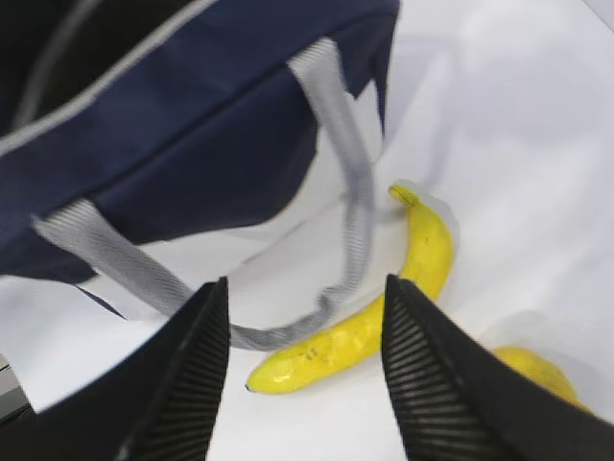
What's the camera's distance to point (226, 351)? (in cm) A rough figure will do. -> 12
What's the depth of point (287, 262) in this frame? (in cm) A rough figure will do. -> 37
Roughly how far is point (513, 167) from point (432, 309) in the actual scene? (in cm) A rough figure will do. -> 32
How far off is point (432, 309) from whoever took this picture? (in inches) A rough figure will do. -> 4
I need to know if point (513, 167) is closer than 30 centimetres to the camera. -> No
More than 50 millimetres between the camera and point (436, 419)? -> Yes
